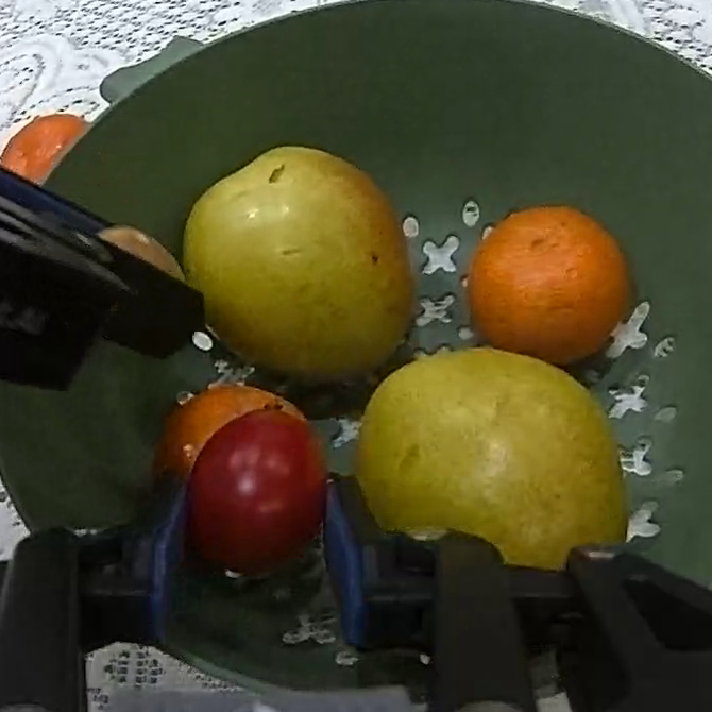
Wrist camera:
Along the camera's viewing axis, the red fruit at (256, 486) is 13.9 cm out.
The red fruit at (256, 486) measures 2.5 cm across.
Out of the green colander bowl and the large yellow-green fruit at (497, 447), the one further from the camera is the green colander bowl.
